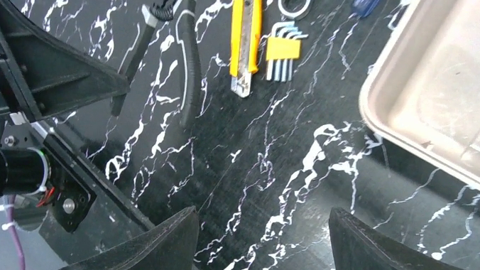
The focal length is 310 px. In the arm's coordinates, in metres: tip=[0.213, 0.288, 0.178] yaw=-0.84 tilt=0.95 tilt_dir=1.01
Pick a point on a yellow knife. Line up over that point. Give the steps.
Yellow knife: pixel (246, 42)
Spot straight below the gripper: (323, 196)
Error right in the picture ≈ -0.073 m
Error up in the picture ≈ 0.155 m
Picture right, in the arm's axes = (cos(yaw), sin(yaw)) = (cos(-0.84), sin(-0.84)) = (0.667, -0.745)
Picture up, in the arm's axes = (-sin(yaw), cos(yaw)) = (0.745, 0.667)
Move = error right · picture right + error up · picture up = -0.073 · (0.667, -0.745) + 0.155 · (0.745, 0.667) = (0.067, 0.158) m
Target = tip + move = (0.213, 0.288) + (0.067, 0.158) = (0.280, 0.446) m
Length of the move = √(0.067² + 0.158²) = 0.172 m
Lined up to begin with (within 0.02 m)? 0.172 ≥ 0.02, so no
